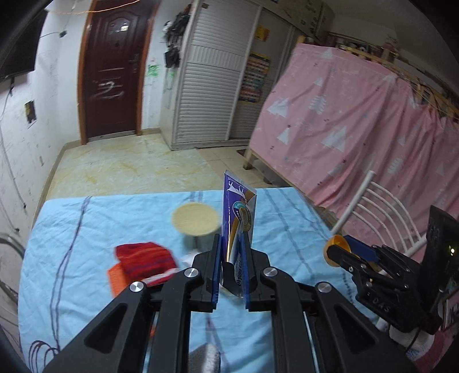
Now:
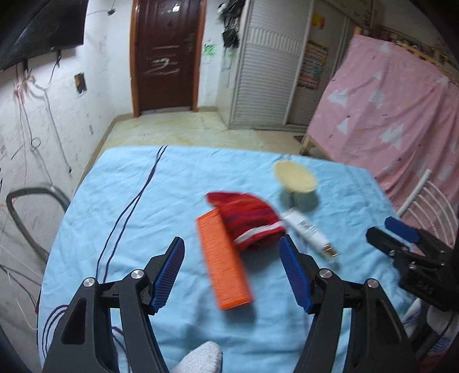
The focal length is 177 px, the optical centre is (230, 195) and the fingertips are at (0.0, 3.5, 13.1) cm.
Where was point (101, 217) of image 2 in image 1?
[46, 269]
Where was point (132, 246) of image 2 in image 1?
[70, 293]
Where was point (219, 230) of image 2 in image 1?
[122, 280]
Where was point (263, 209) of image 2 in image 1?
[161, 257]
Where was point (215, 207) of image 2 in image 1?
[120, 260]
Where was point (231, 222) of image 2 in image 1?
[130, 274]
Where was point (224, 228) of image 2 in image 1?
[125, 280]
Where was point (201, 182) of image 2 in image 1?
[115, 234]
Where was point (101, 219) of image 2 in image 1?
[47, 271]
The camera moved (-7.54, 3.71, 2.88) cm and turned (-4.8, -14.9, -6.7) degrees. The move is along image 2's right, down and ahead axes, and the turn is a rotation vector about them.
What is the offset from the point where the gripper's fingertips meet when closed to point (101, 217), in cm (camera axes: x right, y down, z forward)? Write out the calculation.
In image 1: (46, 269)
Lens distortion: too large to triangulate
Depth by eye ≈ 17.2 cm
Right of the camera ≈ -15.8 cm
Down from the camera ≈ 2.6 cm
From the fingertips = (right, down, depth) − fingertips = (-15.8, 2.6, 17.2) − (0.0, 3.5, 13.1) = (-15.8, -0.9, 4.1) cm
If I closed now, would that point be between the fingertips? no
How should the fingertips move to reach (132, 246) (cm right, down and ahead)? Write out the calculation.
In image 1: (70, 293)
Lens distortion: too large to triangulate
Depth by eye ≈ 15.7 cm
Right of the camera ≈ -10.1 cm
Down from the camera ≈ 5.3 cm
From the fingertips = (right, down, depth) − fingertips = (-10.1, 5.3, 15.7) − (0.0, 3.5, 13.1) = (-10.1, 1.8, 2.6) cm
If I closed now, would that point be between the fingertips? no
